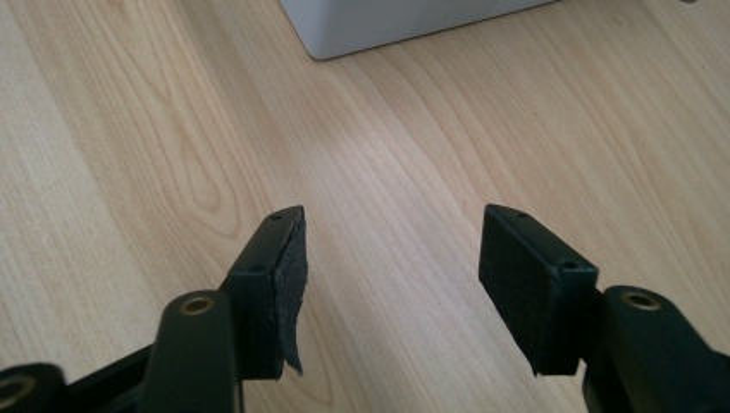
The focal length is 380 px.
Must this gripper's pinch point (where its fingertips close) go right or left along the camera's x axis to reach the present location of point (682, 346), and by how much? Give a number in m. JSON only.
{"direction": "right", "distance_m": 0.039}

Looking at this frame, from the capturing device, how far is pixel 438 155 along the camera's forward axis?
19.3cm

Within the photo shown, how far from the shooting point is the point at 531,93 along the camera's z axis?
0.223 m

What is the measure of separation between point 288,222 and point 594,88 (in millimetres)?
238

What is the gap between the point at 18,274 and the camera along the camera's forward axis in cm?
13.1

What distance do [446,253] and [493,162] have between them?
0.196ft

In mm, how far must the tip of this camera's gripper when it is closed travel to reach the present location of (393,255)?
60

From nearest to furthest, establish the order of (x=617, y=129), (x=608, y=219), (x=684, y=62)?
1. (x=608, y=219)
2. (x=617, y=129)
3. (x=684, y=62)

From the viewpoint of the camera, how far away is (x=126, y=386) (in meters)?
0.062

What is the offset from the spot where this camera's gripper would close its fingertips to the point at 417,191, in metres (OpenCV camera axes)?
(0.017, -0.014, 0.071)

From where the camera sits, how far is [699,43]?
28.7cm

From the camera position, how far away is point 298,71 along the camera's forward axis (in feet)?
0.607

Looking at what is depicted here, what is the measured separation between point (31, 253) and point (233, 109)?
0.093 metres

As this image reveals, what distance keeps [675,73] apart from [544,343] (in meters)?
0.298

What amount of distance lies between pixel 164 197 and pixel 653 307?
0.159 meters

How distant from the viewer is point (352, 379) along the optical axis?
5.91 inches

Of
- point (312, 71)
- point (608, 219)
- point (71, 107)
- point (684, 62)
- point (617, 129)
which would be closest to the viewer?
point (71, 107)

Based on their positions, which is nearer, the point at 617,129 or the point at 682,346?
the point at 682,346

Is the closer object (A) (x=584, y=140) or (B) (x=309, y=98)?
(B) (x=309, y=98)

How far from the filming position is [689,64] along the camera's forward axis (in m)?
0.275

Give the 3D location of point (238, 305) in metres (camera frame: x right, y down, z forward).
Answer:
(-0.024, 0.019, 0.070)

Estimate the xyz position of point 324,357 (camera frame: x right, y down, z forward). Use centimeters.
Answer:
(-1.6, 6.1, 15.0)

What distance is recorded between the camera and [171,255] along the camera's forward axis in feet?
0.478

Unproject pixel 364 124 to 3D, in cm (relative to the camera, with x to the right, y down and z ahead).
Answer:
(0.0, -4.0, 18.6)

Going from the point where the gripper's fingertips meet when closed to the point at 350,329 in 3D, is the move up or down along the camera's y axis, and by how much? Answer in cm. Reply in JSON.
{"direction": "down", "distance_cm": 4.5}

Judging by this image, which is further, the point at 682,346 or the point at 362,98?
the point at 362,98

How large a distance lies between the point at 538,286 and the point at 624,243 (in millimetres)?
174
